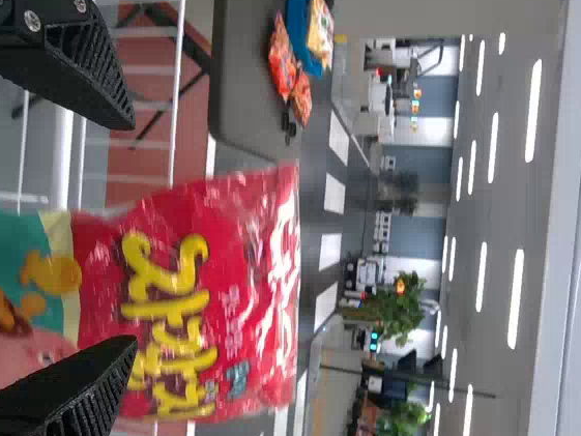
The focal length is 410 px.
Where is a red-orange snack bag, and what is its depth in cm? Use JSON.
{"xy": [193, 273], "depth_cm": 21.4}
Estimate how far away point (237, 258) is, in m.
0.22
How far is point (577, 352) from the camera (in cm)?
22.3
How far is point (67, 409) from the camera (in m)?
0.11
